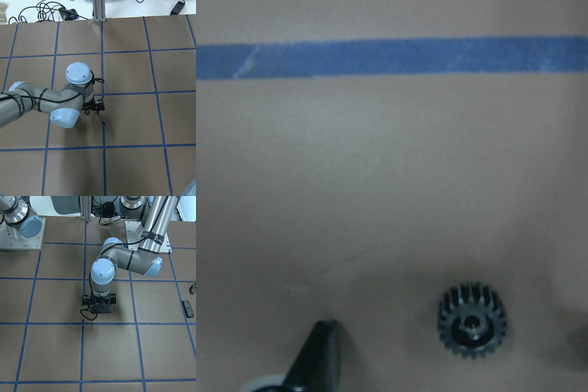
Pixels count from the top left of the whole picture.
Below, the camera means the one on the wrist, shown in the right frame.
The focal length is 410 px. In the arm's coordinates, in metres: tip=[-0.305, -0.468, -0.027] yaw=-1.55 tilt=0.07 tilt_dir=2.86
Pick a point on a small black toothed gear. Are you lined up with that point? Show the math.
Small black toothed gear: pixel (472, 322)
Spot straight below the gripper: (462, 327)
Offset right in the image ≈ 0.002 m
Offset up in the image ≈ 0.014 m
Image right, in the arm's axes = (cos(yaw), sin(yaw)) = (cos(-1.55), sin(-1.55)) = (0.021, -1.000)
Image up, in the arm's axes = (-sin(yaw), cos(yaw)) = (1.000, 0.021)
Move = offset right · image right + offset up · image up = 0.002 · (0.021, -1.000) + 0.014 · (1.000, 0.021) = (0.014, -0.002) m
Goal = tip + move = (-0.305, -0.468) + (0.014, -0.002) = (-0.291, -0.470) m
Distance to move = √(0.014² + (-0.002)²) = 0.014 m
Lined up (within 0.02 m)? 0.014 < 0.02, so yes
